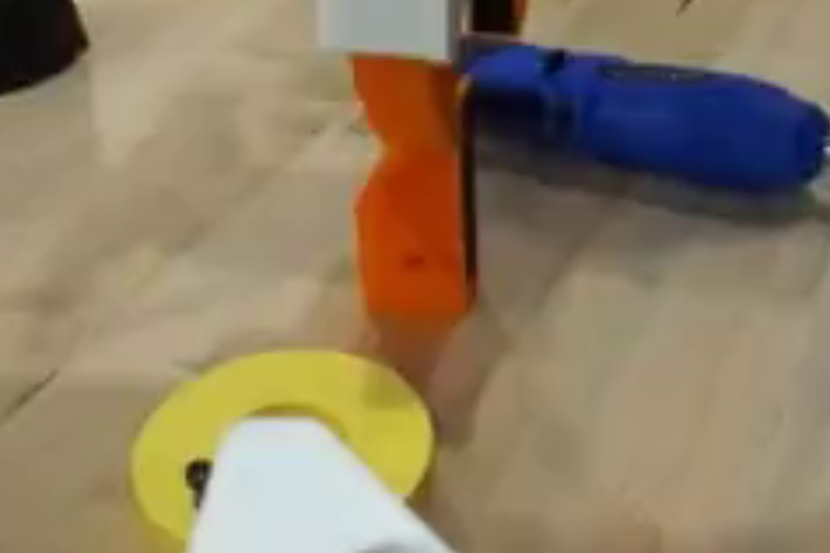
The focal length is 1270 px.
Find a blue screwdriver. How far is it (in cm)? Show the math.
Pixel: (716, 131)
Endpoints: (654, 173), (670, 69)
Apparent size = sqrt((670 - 654)^2 + (173 - 69)^2) = 105 px
True size: about 4.3 cm
Depth = focal length * true size / apparent size = 1270 * 4.3 / 105 = 52.0 cm
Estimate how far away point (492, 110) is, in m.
0.547
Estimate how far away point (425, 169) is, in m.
0.427
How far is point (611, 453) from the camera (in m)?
0.408
